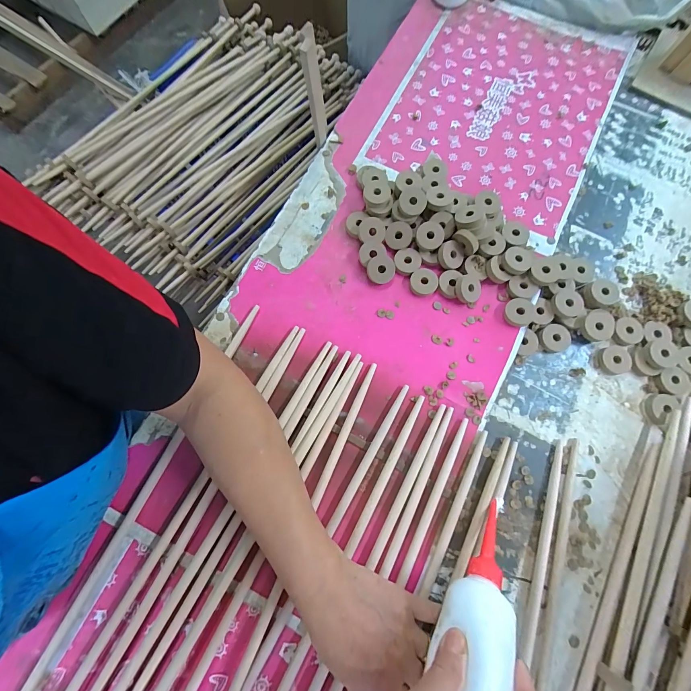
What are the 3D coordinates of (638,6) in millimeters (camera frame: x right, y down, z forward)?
(447, -518, 470)

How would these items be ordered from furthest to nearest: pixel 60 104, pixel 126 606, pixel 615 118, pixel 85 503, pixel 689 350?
pixel 60 104 → pixel 615 118 → pixel 689 350 → pixel 126 606 → pixel 85 503

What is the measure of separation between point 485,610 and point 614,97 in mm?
694

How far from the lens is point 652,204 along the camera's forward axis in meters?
0.429

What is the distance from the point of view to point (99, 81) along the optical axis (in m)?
0.719

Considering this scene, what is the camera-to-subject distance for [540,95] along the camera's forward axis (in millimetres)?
463

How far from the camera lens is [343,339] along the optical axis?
0.384 meters

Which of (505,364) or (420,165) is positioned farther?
(420,165)

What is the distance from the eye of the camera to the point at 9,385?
0.155 m

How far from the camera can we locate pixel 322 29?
3.697 ft

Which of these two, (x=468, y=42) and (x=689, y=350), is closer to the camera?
(x=689, y=350)

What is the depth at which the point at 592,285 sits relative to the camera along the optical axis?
385mm

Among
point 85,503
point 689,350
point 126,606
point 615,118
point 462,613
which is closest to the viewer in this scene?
point 85,503

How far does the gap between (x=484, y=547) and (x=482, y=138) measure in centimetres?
52.7

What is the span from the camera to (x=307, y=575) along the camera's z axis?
0.878 feet

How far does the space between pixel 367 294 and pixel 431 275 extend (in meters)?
0.085

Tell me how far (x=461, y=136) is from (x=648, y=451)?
474mm

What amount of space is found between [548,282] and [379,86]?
0.390m

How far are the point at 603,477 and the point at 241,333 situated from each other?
1.496 feet

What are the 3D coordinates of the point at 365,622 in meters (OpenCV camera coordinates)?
(0.017, 0.244, 0.271)

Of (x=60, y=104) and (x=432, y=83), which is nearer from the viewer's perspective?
(x=432, y=83)

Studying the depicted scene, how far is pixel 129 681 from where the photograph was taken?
0.298m

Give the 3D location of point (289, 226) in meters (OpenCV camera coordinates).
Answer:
(-0.075, -0.160, 0.414)
